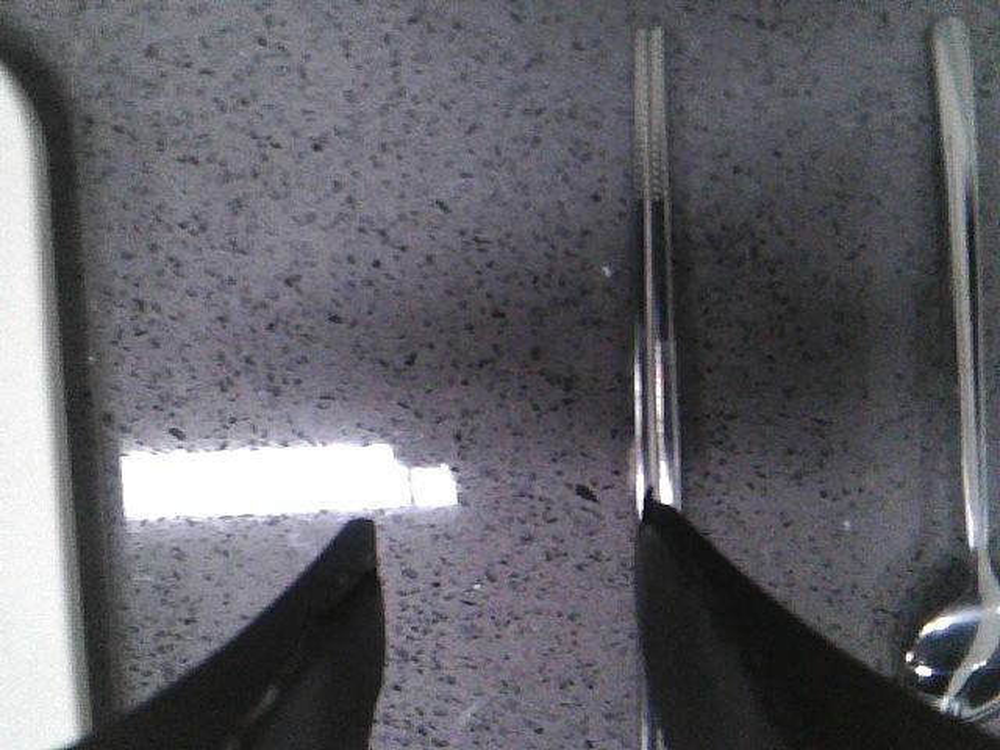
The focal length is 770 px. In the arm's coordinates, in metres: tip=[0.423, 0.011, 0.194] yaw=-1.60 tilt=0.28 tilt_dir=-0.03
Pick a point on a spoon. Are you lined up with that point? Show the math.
Spoon: at (953, 657)
Where the gripper would land: (512, 456)
Gap right in the picture ≈ 0.113 m
Gap up in the picture ≈ -0.056 m
Picture right, in the arm's axes = (cos(yaw), sin(yaw)) = (cos(-1.60), sin(-1.60)) = (-0.029, -1.000)
Picture up, in the arm's axes = (-sin(yaw), cos(yaw)) = (1.000, -0.029)
Move = gap right × picture right + gap up × picture up = 0.113 × (-0.029, -1.000) + (-0.056) × (1.000, -0.029) = (-0.059, -0.111) m
Target = tip + move = (0.423, 0.011) + (-0.059, -0.111) = (0.364, -0.100) m
Length of the move = √((-0.059)² + (-0.111)²) = 0.126 m
Lined up (within 0.02 m)? 0.126 ≥ 0.02, so no
